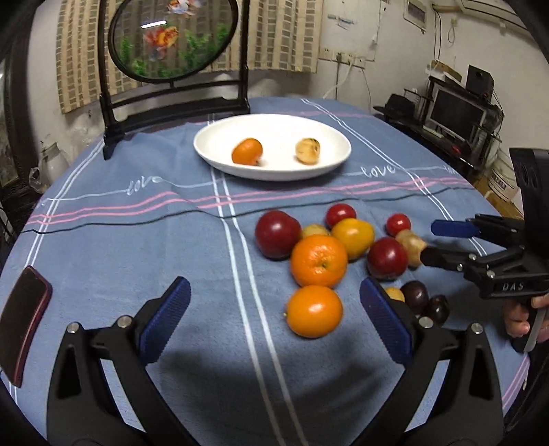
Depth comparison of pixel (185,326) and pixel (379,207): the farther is pixel (379,207).
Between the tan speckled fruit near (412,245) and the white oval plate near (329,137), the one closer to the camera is the tan speckled fruit.
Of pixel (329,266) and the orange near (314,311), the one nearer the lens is the orange near (314,311).
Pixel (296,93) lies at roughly 42.2 inches from the camera.
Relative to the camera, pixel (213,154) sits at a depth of 12.4 inches.
